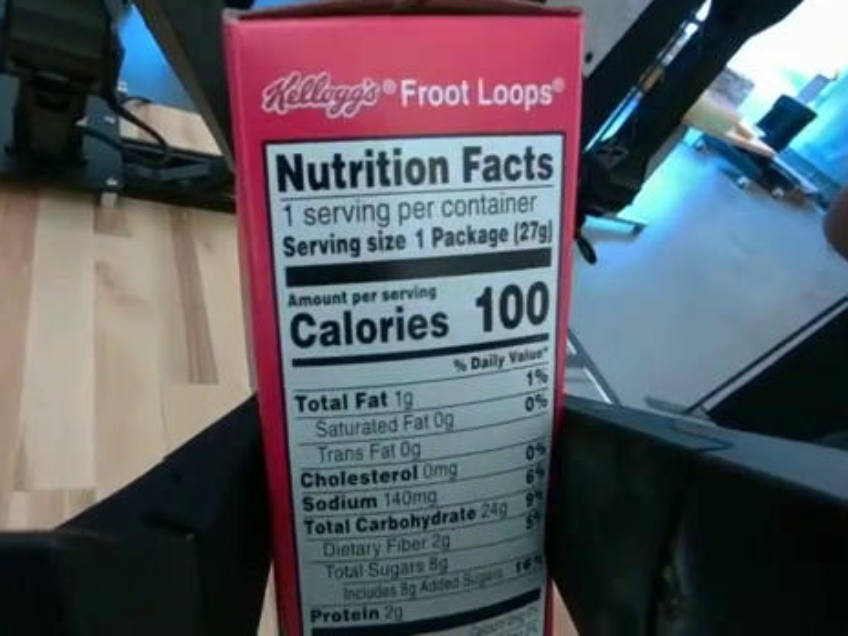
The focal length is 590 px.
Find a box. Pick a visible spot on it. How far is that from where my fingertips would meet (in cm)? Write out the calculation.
Where the fingertips would meet: at (392, 416), depth ≈ 11.0 cm
Box: at (408, 88), depth ≈ 7.0 cm
Ahead = object depth - fingertip depth = 7.0 - 11.0 = -4.0 cm
Right of the fingertips ≈ -0.2 cm
Down from the fingertips ≈ -4.6 cm
Straight-line distance = √(ahead² + right² + down²) = √((-4.0)² + (-0.2)² + (-4.6)²) = 6.1 cm
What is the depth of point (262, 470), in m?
0.081
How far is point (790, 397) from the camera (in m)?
1.532
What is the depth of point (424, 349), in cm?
7.8
